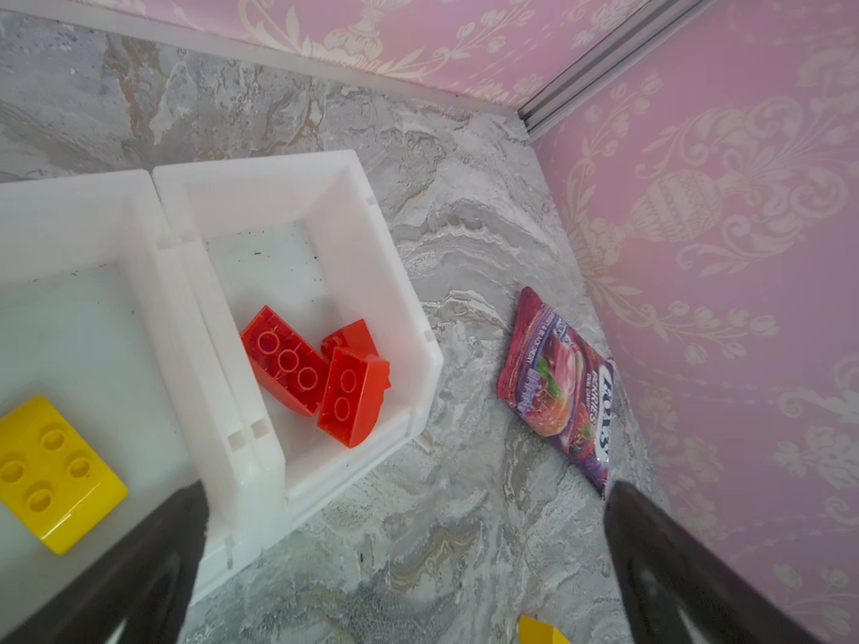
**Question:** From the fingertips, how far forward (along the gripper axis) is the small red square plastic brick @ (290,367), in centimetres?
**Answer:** The approach-axis offset between the TCP and the small red square plastic brick @ (290,367) is 14.6 cm.

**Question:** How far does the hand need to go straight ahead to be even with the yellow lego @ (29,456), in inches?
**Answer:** The gripper's remaining advance to be level with the yellow lego @ (29,456) is 2.6 in.

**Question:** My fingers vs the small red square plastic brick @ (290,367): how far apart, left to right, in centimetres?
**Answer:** Seen from the wrist camera, the small red square plastic brick @ (290,367) is offset from the fingertips by 7.0 cm to the left.

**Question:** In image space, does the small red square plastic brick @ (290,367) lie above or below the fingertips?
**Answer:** The small red square plastic brick @ (290,367) appears above the fingertips in the 2D image.

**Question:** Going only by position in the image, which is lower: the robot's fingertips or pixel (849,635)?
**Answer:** Pixel (849,635) is lower in the image.

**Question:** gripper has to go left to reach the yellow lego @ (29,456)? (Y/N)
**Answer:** Y

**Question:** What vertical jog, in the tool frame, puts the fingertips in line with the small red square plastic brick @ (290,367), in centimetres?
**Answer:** The up/down move of the end effector in its own frame that lines it up with the small red square plastic brick @ (290,367) is 8.0 cm down.

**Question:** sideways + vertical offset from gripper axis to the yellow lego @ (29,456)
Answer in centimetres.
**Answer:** To line the gripper up with the yellow lego @ (29,456) in its own frame, it should move 16.3 cm to the left and 6.1 cm down.

